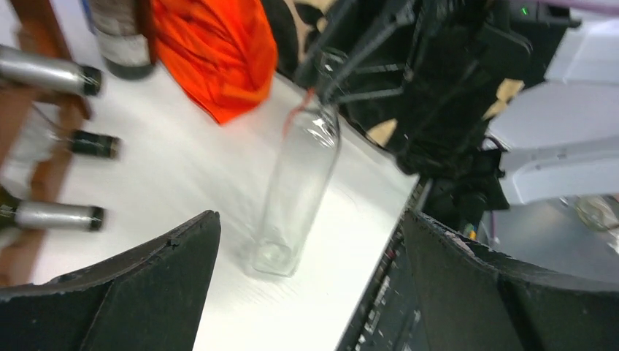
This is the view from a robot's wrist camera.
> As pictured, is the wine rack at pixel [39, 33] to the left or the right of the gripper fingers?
Left
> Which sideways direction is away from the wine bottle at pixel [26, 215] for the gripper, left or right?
Right
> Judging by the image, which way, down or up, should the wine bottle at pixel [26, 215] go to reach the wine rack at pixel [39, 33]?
Up
